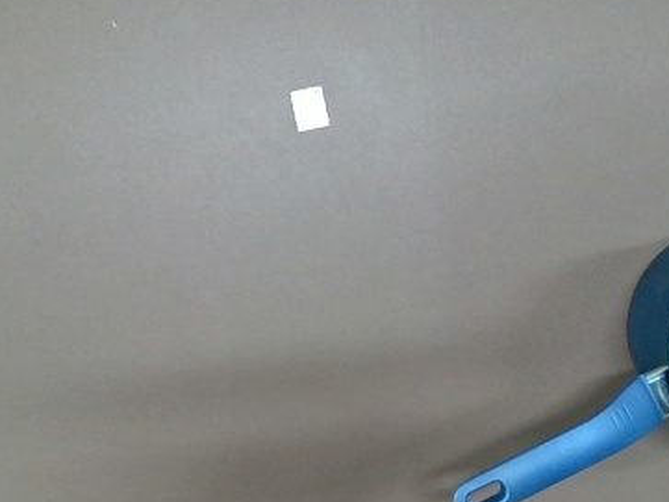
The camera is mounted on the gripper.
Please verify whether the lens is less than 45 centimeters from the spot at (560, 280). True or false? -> false
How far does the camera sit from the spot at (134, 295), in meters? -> 0.559
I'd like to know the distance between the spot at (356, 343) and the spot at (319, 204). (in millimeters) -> 113
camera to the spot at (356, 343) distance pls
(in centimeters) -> 56.8
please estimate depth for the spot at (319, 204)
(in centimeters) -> 56.2
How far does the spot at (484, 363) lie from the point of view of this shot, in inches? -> 22.5
